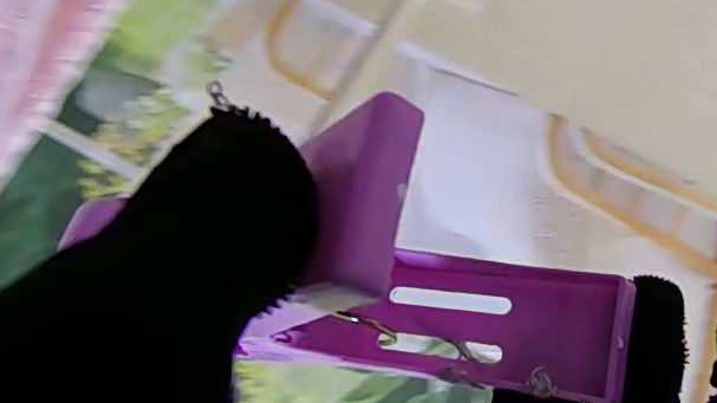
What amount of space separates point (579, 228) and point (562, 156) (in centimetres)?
6.3

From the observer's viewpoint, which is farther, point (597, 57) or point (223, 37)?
point (223, 37)

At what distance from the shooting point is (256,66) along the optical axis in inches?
25.39

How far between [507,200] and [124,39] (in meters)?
0.40

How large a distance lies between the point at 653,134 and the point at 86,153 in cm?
50.6

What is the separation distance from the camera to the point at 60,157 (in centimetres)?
66.1

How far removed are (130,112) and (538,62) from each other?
1.342 feet

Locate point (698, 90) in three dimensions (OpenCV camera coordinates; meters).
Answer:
(0.180, -0.060, 0.320)

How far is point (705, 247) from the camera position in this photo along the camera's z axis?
0.48m

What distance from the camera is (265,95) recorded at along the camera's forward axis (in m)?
0.64

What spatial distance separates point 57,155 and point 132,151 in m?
0.07

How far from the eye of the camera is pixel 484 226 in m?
0.54

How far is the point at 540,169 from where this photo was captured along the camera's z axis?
53.4cm

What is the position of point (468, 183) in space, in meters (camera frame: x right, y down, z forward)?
(0.096, -0.016, 0.555)

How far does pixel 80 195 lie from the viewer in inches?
25.62

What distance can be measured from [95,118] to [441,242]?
345mm

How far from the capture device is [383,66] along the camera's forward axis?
0.41 m

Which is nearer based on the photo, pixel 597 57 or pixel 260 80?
pixel 597 57

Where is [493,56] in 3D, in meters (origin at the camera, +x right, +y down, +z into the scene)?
(0.092, -0.098, 0.434)

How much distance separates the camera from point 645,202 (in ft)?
1.61
